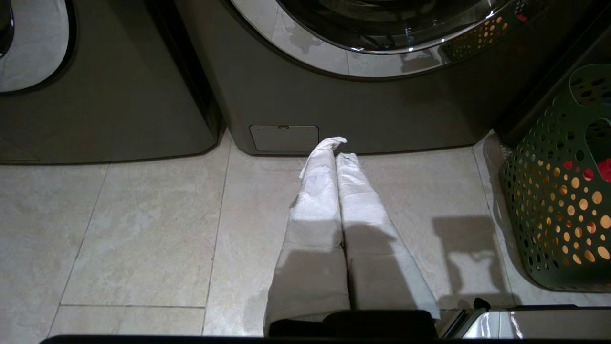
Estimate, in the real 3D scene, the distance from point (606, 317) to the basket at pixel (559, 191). 21.9 centimeters.
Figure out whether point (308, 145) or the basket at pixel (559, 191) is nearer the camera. The basket at pixel (559, 191).
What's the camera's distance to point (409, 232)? 73.2 centimeters.
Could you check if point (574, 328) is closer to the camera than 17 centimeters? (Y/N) N.
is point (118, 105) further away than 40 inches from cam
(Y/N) N.
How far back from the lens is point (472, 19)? 47.5 centimeters.
